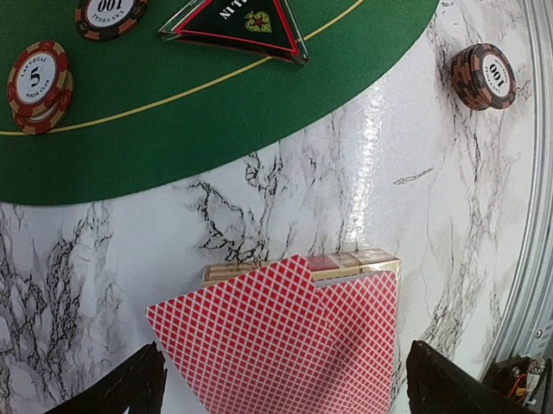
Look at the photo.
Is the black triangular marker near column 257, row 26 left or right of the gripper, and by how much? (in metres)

In the left-right direction, the black triangular marker near column 257, row 26 is displaced from the claw by 0.012 metres to the left.

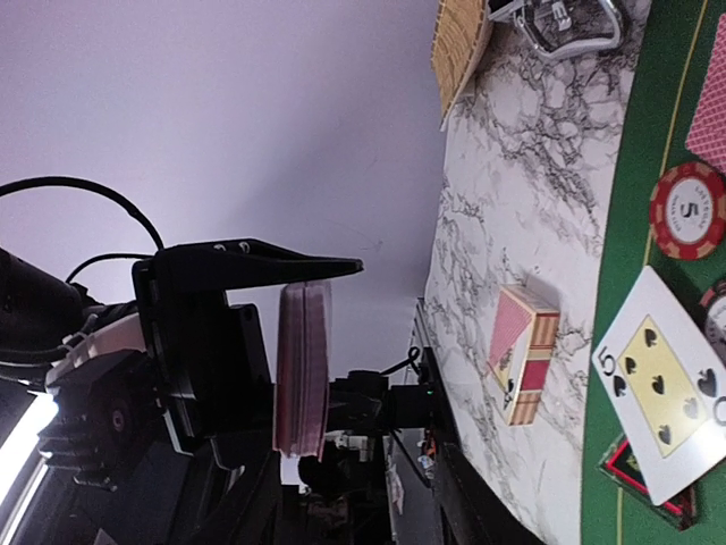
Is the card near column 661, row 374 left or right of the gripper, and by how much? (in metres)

In the left-right direction, the card near column 661, row 374 is displaced from the claw by 0.128 metres to the right.

